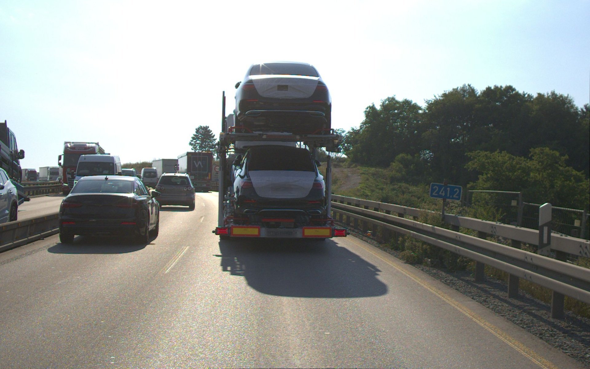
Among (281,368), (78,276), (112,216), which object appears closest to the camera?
(281,368)

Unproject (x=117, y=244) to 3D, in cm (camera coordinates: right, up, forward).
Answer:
(-362, -132, 2175)

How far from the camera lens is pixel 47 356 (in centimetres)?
868

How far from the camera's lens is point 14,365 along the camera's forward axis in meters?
8.23

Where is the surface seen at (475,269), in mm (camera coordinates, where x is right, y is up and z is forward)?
(2999, -1440, 17300)

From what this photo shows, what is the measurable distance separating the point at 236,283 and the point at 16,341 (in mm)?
5579

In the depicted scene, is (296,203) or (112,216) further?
(112,216)

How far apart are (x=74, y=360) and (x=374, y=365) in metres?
2.41

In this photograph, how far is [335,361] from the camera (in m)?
8.54

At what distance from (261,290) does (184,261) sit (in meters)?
4.47

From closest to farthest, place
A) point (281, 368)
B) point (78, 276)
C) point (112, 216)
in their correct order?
point (281, 368)
point (78, 276)
point (112, 216)

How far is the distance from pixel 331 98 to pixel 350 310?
8.36 metres

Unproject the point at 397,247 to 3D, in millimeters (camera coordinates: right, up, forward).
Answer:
(2240, -1419, 22659)

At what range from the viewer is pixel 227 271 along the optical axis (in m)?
16.4

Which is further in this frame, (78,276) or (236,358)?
(78,276)

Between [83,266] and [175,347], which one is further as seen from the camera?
[83,266]

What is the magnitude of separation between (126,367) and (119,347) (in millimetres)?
789

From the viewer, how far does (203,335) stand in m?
9.99

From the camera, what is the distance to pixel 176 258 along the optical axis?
61.3 feet

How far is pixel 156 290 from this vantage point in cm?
1361

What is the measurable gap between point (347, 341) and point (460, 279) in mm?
6442

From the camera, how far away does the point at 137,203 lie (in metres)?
21.1

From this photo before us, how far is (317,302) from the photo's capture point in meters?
12.7
